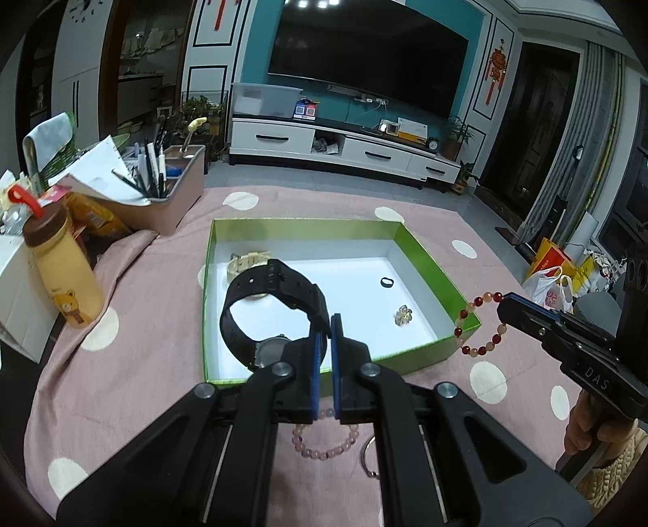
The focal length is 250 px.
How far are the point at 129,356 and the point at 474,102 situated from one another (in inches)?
115.58

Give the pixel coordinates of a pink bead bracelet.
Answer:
(325, 444)

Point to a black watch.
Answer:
[275, 307]

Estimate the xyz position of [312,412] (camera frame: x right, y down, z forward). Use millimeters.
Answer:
(-3, 46, 64)

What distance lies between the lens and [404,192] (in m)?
1.957

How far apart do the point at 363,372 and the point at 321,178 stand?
71.72 inches

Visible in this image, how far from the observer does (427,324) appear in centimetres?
31.3

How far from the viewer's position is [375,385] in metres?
0.070

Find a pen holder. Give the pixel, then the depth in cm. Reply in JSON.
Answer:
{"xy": [174, 192], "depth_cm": 33.0}

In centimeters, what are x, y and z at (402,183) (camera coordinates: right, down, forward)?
(70.6, -65.6, 209.1)

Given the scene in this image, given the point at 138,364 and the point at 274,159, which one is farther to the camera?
the point at 274,159

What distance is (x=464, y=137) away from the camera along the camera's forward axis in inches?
78.71

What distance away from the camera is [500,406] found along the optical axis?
0.221 meters

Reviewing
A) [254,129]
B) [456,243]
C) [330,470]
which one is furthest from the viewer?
[254,129]

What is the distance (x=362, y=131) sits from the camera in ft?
5.731

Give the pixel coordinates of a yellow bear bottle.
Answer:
(64, 267)

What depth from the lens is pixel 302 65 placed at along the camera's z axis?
4.881ft

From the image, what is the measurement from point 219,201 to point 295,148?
1424mm

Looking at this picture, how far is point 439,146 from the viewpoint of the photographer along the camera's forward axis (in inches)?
83.78

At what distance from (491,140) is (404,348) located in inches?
117.03

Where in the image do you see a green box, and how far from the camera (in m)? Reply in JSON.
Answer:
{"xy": [421, 251], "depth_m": 0.331}
